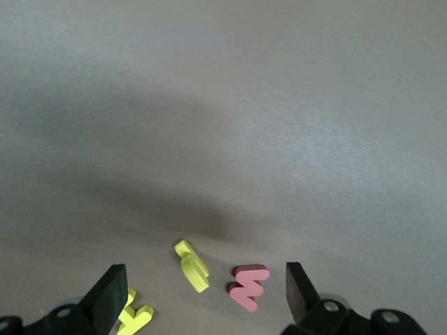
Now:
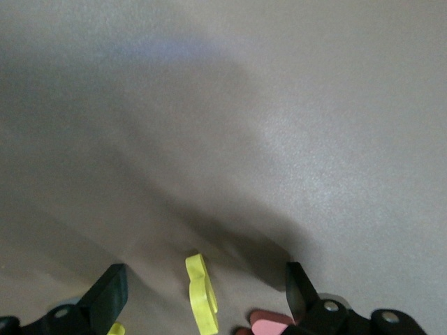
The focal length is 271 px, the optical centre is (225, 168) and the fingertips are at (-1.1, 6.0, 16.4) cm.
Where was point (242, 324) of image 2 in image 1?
[229, 279]
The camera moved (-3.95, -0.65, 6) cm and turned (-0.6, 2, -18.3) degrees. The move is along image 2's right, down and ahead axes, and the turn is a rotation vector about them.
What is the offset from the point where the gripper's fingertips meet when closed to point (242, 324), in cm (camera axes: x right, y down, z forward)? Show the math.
In image 1: (229, 279)
Lens distortion: small
Without the rotation = (229, 279) rotated by (0.6, -2, 18.3) degrees = (185, 270)
Shift in x = 185 − 242 = -57 px
Pixels from centre = 185 − 225 = -40 px
Depth = (focal length × move right − pixels from centre × move ahead) / shift = (271 × (-3.95) − (-40) × 6) / (-57) = (-1070.45 − (-240)) / (-57) = -830.45 / (-57) = 14.6 cm
Right of the camera = (x − centre x) × depth / focal length = (242 − 225) × 14.6 / 271 = 0.9 cm
Down from the camera = (y − centre y) × depth / focal length = (324 − 168) × 14.6 / 271 = 8.4 cm
From the fingertips = (right, down, depth) − fingertips = (0.9, 8.4, 14.6) − (-1.1, 6.0, 16.4) = (2.0, 2.4, -1.8) cm
Between the fingers? no
